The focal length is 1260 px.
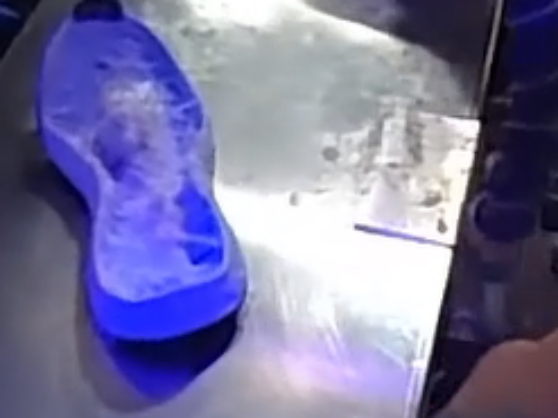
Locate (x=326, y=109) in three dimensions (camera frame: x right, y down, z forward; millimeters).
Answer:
(22, -48, 609)

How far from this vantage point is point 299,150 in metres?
0.590

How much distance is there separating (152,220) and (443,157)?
0.144 meters

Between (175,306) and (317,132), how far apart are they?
0.470ft

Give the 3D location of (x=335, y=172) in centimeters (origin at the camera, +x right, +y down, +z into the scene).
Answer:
(2.5, -1.7, 58.4)

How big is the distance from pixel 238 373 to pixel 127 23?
0.646 feet

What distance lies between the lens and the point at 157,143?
0.571 meters

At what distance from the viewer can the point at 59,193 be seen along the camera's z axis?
1.832 feet

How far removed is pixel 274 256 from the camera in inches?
21.01

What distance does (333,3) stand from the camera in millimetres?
694

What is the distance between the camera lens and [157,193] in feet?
1.803

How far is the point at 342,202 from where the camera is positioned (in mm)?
569

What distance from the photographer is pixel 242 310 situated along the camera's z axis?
512 mm

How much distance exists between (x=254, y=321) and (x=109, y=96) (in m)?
0.142

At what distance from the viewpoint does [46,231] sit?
1.773 feet

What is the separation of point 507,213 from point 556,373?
321 mm

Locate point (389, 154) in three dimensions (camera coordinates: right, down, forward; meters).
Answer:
(0.051, -0.025, 0.591)

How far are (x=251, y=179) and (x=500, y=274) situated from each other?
0.380 feet
